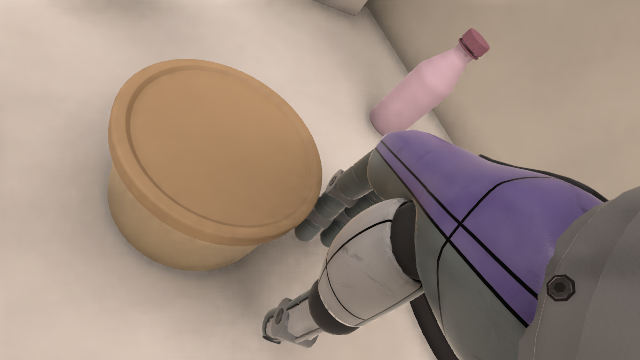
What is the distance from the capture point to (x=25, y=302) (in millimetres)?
134

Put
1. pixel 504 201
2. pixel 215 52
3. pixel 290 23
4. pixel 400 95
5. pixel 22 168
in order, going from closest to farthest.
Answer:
pixel 504 201, pixel 22 168, pixel 215 52, pixel 400 95, pixel 290 23

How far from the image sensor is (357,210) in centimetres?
19.8

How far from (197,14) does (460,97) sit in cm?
35.3

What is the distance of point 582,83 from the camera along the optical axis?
0.362 meters

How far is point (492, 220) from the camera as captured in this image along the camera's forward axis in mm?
64

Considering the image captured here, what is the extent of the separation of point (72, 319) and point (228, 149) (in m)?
0.099

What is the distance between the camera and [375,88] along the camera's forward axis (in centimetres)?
42.0

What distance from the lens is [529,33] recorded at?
0.393m

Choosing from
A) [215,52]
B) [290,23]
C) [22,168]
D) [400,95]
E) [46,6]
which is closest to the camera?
[22,168]

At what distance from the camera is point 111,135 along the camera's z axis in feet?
0.415

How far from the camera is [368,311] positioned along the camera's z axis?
0.100 meters

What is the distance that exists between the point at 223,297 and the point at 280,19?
312mm

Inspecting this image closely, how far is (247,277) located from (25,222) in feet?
0.356

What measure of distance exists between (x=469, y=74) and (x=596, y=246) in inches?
18.18

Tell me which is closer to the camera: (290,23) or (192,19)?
(192,19)

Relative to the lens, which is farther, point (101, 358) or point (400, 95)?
point (400, 95)

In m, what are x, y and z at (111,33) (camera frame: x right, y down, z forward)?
(-0.145, -0.102, 0.227)

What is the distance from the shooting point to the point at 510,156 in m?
0.421

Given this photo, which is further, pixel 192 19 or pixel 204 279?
pixel 192 19

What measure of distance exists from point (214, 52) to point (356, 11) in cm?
30.2

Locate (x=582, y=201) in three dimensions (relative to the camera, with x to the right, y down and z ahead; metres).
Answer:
(0.051, 0.004, 0.063)

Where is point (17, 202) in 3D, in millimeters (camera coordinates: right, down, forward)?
(-139, 10, 149)
